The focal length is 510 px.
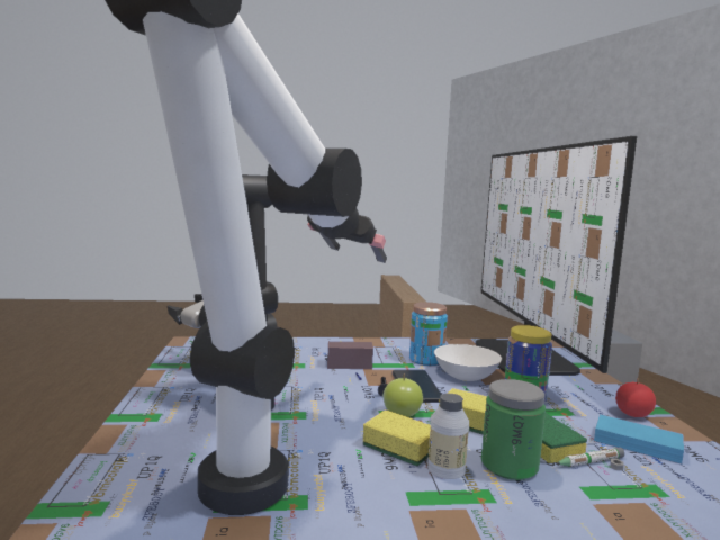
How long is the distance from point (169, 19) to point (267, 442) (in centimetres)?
45.4

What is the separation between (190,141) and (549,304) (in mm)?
800

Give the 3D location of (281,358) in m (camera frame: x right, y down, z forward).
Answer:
(-0.090, 0.102, 0.591)

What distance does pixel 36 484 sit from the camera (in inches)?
83.79

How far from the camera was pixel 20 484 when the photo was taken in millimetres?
2124

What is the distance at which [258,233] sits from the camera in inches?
31.18

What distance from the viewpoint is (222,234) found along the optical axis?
1.665 ft

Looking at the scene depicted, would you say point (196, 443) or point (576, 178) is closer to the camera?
point (196, 443)

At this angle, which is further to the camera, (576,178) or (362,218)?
(576,178)

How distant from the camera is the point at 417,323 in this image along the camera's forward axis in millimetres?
1072

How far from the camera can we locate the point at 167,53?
17.36 inches

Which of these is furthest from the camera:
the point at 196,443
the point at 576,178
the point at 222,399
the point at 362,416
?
the point at 576,178

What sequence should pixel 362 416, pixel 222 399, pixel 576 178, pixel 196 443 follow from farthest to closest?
1. pixel 576 178
2. pixel 362 416
3. pixel 196 443
4. pixel 222 399

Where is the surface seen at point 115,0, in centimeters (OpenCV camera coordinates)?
(-20.7, -22.8, 43.4)

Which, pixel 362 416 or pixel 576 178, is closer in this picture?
pixel 362 416

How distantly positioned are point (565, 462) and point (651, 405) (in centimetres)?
25.4

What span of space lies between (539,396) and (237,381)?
382 millimetres

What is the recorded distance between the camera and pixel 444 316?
1.076 meters

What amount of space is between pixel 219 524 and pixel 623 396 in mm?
675

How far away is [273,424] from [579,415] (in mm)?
514

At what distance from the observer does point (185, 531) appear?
549 mm

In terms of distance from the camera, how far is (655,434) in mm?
765

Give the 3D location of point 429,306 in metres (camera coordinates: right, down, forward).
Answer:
(0.146, 0.077, 1.082)
